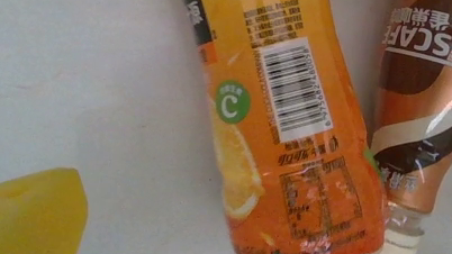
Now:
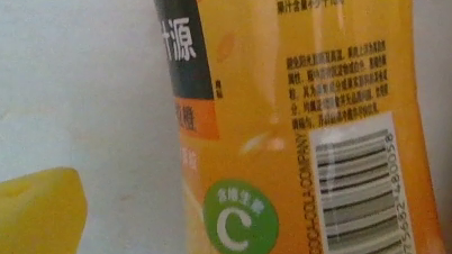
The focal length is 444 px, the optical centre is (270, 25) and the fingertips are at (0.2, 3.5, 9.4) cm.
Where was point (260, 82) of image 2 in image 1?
[232, 27]
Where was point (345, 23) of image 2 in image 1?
out of view
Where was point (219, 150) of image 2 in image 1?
[218, 66]
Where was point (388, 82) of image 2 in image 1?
[302, 21]
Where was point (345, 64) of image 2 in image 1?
[275, 12]
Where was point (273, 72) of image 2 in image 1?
[238, 20]
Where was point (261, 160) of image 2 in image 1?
[238, 67]
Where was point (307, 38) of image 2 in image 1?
[253, 1]
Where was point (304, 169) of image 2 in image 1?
[259, 68]
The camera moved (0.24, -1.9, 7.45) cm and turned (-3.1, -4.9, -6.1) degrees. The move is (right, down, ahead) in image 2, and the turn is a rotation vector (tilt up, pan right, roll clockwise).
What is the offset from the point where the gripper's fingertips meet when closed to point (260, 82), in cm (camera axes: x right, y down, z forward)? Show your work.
Match in image 1: (232, 27)
Lens distortion: small
With the camera's turn undone = (232, 27) rotated by (3.1, 4.9, 6.1) degrees = (271, 1)
Parallax in y = 1 − 82 = -81 px
Pixels from centre = 1 − 25 = -24 px
Depth = (focal length × move down − pixels from centre × move ahead) / parallax = (444 × (-1.9) − (-24) × 7.45) / (-81) = (-843.6 − (-178.8)) / (-81) = -664.8 / (-81) = 8.2 cm
Right of the camera = (x − centre x) × depth / focal length = (260 − 270) × 8.2 / 444 = -0.2 cm
Down from the camera = (y − centre y) × depth / focal length = (82 − 25) × 8.2 / 444 = 1.1 cm
Offset = (right, down, depth) − fingertips = (-0.2, 1.1, 8.2) − (0.2, 3.5, 9.4) = (-0.4, -2.4, -1.2) cm
Would the fingertips close on that exact spot? no
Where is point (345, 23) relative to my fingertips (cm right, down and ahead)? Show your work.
Match in image 1: out of view, so can't triangulate
Depth by eye ≈ 7.8 cm
Right of the camera = (x − centre x) × depth / focal length = (345 − 270) × 7.8 / 444 = 1.3 cm
Down from the camera = (y − centre y) × depth / focal length = (23 − 25) × 7.8 / 444 = 0.0 cm
Offset = (right, down, depth) − fingertips = (1.3, 0.0, 7.8) − (0.2, 3.5, 9.4) = (1.1, -3.5, -1.6) cm
Would the fingertips close on that exact spot? no
